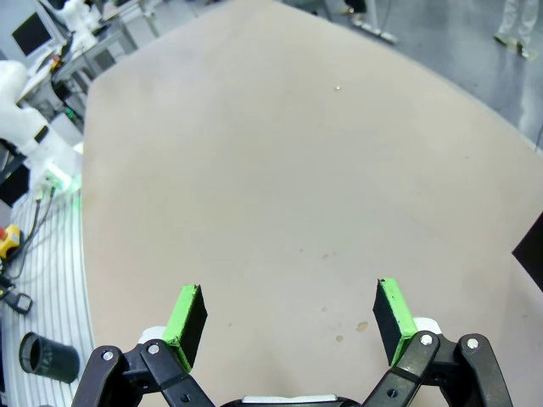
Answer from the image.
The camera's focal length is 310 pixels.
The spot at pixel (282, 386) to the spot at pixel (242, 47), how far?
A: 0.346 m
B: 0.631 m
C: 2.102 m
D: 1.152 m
B
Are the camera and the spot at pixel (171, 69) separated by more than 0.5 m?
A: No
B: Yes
B
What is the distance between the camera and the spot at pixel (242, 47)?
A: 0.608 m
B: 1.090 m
A
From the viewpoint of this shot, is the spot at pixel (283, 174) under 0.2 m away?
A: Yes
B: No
B
